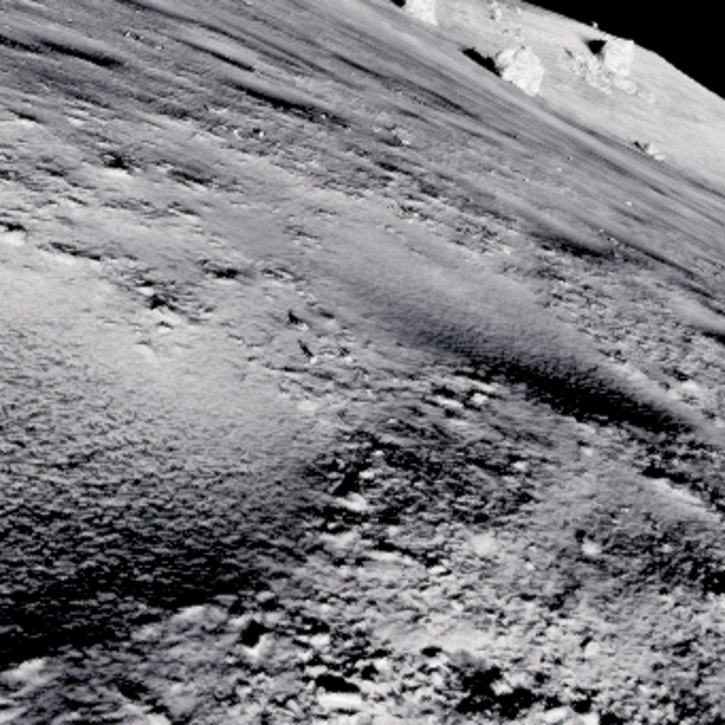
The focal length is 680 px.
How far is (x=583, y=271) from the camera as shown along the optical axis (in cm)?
391

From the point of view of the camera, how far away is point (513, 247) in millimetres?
3637

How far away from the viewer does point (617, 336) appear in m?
3.01

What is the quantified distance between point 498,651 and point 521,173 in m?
6.17

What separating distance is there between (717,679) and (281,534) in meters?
0.89

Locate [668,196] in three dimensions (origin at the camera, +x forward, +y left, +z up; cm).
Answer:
(1727, -800, 434)

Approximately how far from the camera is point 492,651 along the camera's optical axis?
1.16 m

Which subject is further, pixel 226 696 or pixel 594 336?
pixel 594 336

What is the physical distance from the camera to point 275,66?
18.8 feet

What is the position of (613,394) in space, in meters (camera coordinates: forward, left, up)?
(2.35, -0.88, -0.11)

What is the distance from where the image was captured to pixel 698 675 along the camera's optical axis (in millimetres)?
1301

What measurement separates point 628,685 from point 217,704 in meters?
0.74

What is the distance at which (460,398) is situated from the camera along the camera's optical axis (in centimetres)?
181

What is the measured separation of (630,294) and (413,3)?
49.8m

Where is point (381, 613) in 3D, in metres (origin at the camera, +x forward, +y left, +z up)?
(1.14, -0.03, -0.41)

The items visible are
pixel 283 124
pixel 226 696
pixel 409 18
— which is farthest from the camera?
pixel 409 18

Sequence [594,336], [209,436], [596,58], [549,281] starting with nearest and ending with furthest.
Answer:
[209,436] < [594,336] < [549,281] < [596,58]

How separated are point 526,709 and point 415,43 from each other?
82.9 feet

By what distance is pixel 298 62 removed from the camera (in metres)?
6.51

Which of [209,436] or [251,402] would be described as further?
[251,402]

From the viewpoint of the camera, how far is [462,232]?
3.42 m

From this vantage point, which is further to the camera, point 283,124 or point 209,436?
point 283,124

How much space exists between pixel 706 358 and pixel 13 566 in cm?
332
